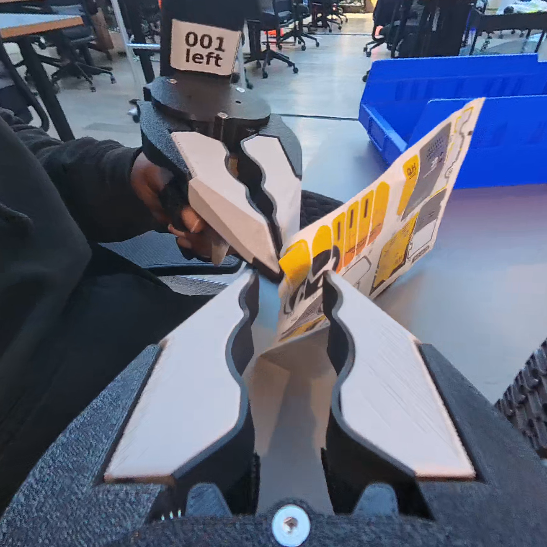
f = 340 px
Between the spot at pixel (x=9, y=455) and the spot at pixel (x=488, y=357), how far is it? In millimetres, please.
~283 millimeters
Not the pixel distance, the real one: how far is the spot at pixel (x=64, y=31) from the spot at pixel (x=380, y=66)? In millimetres, please.
~4492 millimeters
distance camera the spot at pixel (x=488, y=357)
In millimetres, please.
~222 millimeters
For this image, is the spot at pixel (x=380, y=66) less than 300 millimeters away from the camera?
no
How much distance separates the camera from the spot at pixel (x=331, y=348)? In millimetres, please.
~112 millimeters
Length of the straight line joining the spot at pixel (x=131, y=130) and the spot at pixel (x=322, y=111)? In millimetres, please.
~1574 millimeters
What distance separates the spot at pixel (x=322, y=111) from the camera? In millimetres, please.
~3051 millimeters
Find the distance between the spot at pixel (x=64, y=31) and the camera. In millimetres, please.
~3809 millimeters
